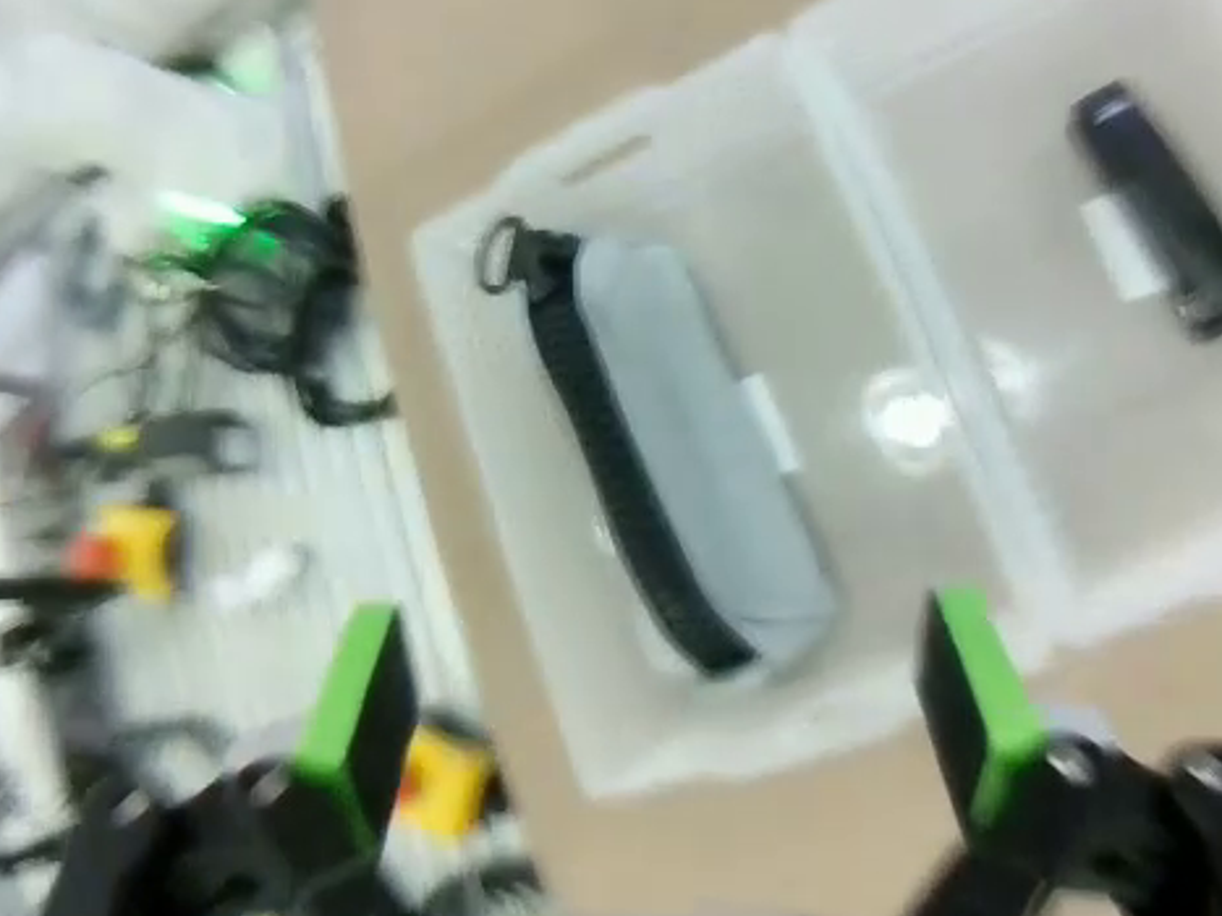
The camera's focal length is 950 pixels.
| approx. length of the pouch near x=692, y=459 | 215 millimeters |
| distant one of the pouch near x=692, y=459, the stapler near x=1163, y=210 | the pouch |
